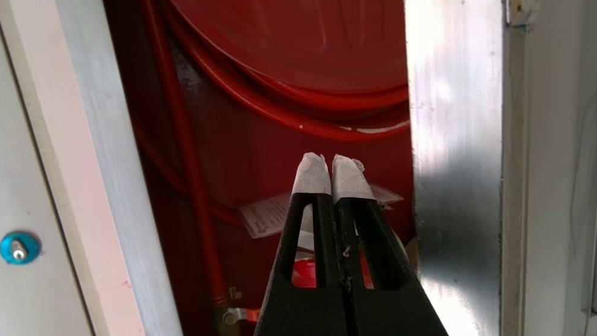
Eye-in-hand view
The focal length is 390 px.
Q: farther from camera: the spot at (127, 171) than the thin whitish printed inspection card at pixel (270, 214)? Yes or no?
A: No.
Q: How far away from the viewer does the red hose reel at pixel (295, 32) sit? Give it in cm.
A: In camera coordinates, the red hose reel at pixel (295, 32) has a depth of 44.2 centimeters.
Q: Is the spot at (255, 182) less than 23 centimeters away from where the picture was taken? Yes or no?
A: No.
Q: Please compute the straight-line distance between the red hose reel at pixel (295, 32) and the spot at (127, 171). Give it in cm.
A: From the red hose reel at pixel (295, 32) to the spot at (127, 171) it is 23.4 centimeters.
Q: So how far away from us is the spot at (57, 308) in this picture? Give it in cm.
A: The scene depth at the spot at (57, 308) is 58.0 centimeters.
Q: What is the depth value of the spot at (69, 281)? Give it in cm.
A: From the lens, the spot at (69, 281) is about 58.1 centimeters away.
